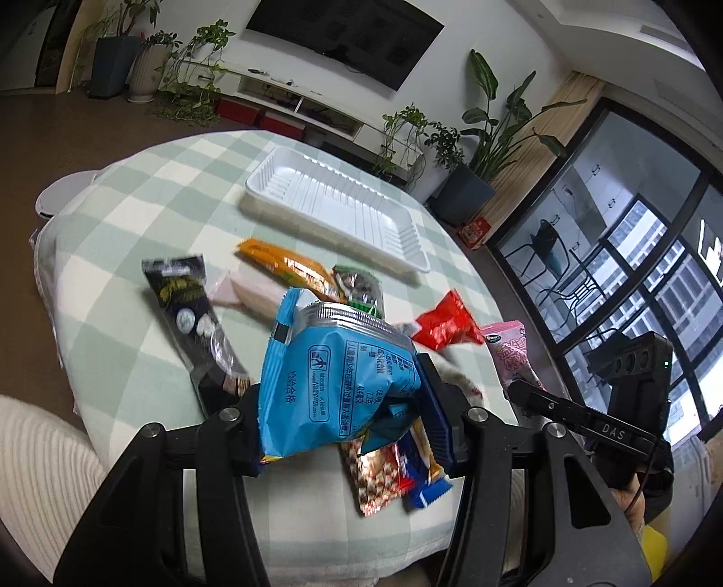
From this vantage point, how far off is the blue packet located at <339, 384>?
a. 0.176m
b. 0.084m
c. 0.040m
b
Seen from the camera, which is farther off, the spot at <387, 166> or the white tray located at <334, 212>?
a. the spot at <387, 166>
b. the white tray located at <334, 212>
a
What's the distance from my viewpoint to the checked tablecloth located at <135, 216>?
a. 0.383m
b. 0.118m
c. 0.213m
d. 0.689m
c
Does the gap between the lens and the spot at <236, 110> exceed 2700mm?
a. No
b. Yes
a
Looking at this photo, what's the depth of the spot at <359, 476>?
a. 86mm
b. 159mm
b
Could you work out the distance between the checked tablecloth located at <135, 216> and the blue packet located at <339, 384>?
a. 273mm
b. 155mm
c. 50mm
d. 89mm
a
